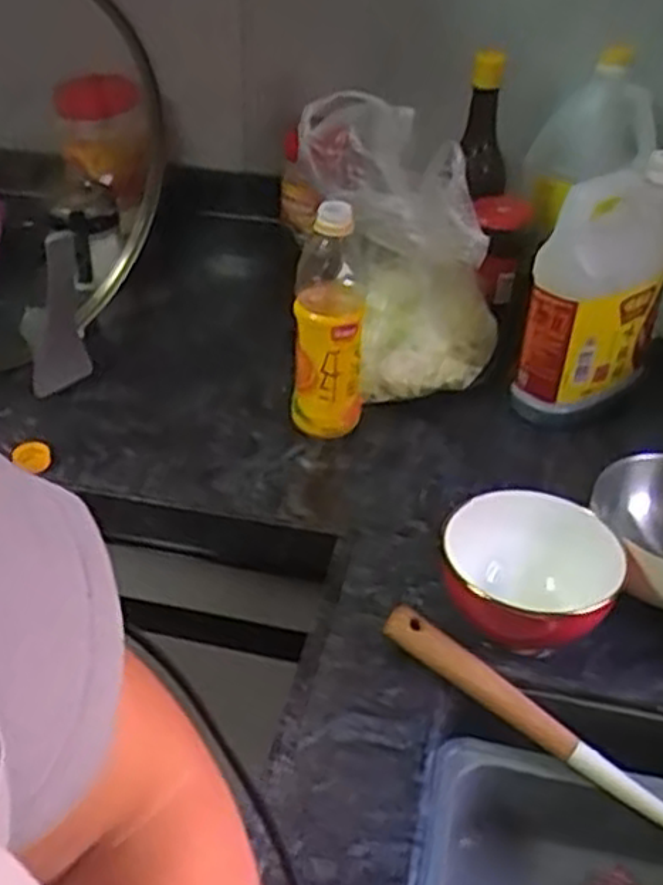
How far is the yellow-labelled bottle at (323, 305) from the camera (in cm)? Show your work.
Opposite edges: (332, 200), (324, 438)
Physical size ~ 21.2 cm
Apparent size = sqrt((332 - 324)**2 + (438 - 200)**2) = 238 px
Focal length ~ 910 px
Depth = focal length * physical size / apparent size = 910 * 21.2 / 238 = 81.1 cm
